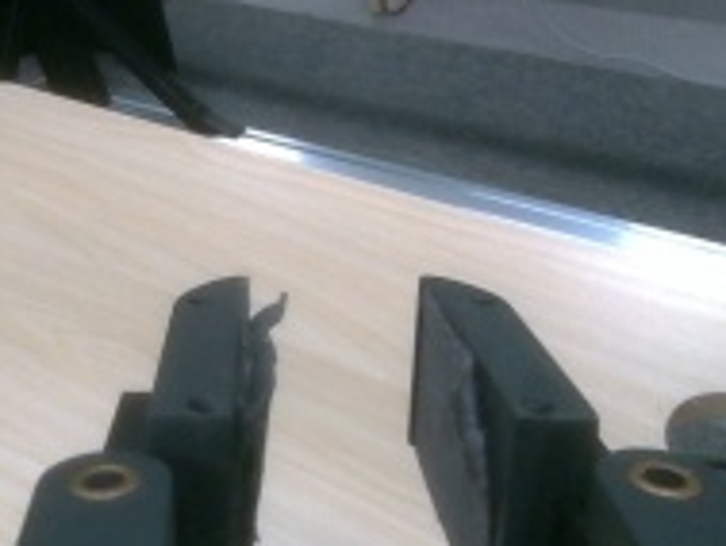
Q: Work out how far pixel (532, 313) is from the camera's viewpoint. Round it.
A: 41cm
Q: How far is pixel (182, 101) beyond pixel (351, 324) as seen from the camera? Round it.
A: 106cm
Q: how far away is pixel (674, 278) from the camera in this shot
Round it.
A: 41cm
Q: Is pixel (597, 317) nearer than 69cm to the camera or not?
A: yes
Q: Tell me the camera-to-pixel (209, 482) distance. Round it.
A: 8cm
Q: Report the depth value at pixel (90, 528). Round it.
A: 6cm
